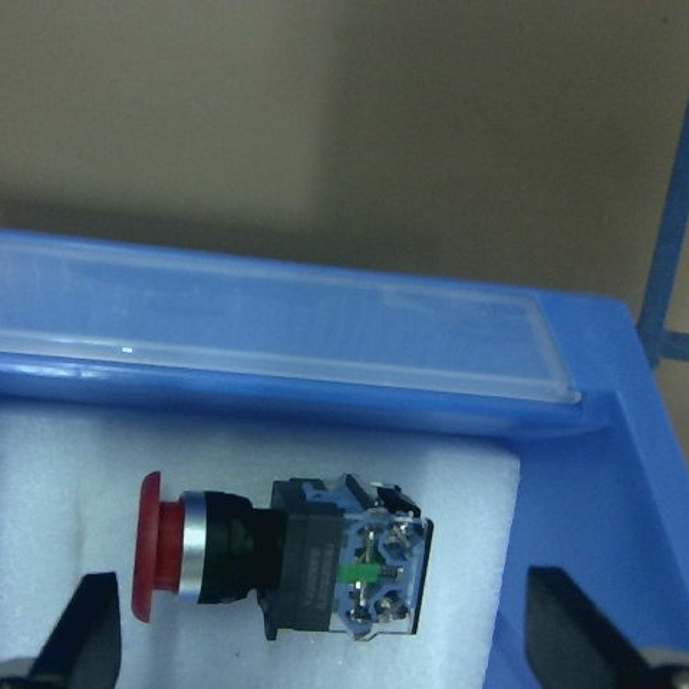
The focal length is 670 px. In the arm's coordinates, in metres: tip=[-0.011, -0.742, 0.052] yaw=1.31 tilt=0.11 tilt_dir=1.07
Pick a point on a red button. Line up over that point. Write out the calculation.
Red button: at (282, 553)
Spot straight below the gripper: (305, 552)
Error right in the picture: about -0.006 m
Error up in the picture: about -0.001 m
Picture right, in the arm's axes = (cos(yaw), sin(yaw)) = (cos(1.31), sin(1.31)) = (0.258, 0.966)
Picture up, in the arm's axes = (-sin(yaw), cos(yaw)) = (-0.966, 0.258)
Move = error right * picture right + error up * picture up = -0.006 * (0.258, 0.966) + (-0.001) * (-0.966, 0.258) = (-0.001, -0.006) m
Goal = tip + move = (-0.011, -0.742) + (-0.001, -0.006) = (-0.012, -0.748) m
Length of the move = sqrt((-0.001)^2 + (-0.006)^2) = 0.006 m
Already lined up (within 0.02 m)? 0.006 < 0.02, so yes
